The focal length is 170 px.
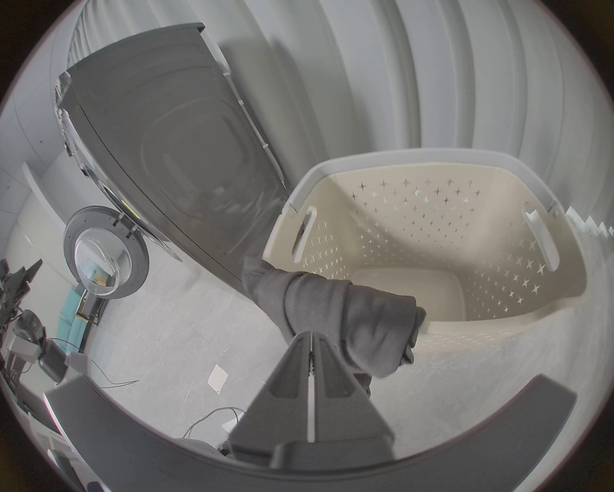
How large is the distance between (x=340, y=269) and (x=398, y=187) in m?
0.232

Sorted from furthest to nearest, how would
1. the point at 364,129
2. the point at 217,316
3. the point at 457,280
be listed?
the point at 217,316 → the point at 364,129 → the point at 457,280

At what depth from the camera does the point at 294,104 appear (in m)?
0.486

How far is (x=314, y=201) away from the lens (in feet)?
0.937

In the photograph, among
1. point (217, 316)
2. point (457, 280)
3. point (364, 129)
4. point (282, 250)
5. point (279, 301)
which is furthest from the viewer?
point (217, 316)

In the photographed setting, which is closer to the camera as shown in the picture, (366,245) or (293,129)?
(366,245)

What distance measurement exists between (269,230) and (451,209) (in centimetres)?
49.0

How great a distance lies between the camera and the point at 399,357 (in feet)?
0.323

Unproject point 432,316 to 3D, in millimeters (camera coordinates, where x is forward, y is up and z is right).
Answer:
(347, -186, 327)

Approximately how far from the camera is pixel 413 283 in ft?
1.383

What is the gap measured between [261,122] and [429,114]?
54.0cm

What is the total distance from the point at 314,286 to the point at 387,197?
0.257 m

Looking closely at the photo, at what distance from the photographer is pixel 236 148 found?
386 mm

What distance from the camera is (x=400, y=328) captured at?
0.102 m

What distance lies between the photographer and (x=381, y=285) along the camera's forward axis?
1.516 ft

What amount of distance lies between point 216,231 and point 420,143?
67.7 centimetres

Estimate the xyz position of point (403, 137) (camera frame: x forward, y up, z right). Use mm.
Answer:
(414, 334, 298)

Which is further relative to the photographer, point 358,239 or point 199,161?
point 358,239

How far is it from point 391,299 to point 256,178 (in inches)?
18.56

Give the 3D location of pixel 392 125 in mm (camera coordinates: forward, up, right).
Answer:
(404, 369, 263)

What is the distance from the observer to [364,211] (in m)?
0.344

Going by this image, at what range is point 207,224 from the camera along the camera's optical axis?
34.8 cm

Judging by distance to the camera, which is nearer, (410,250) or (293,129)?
(410,250)
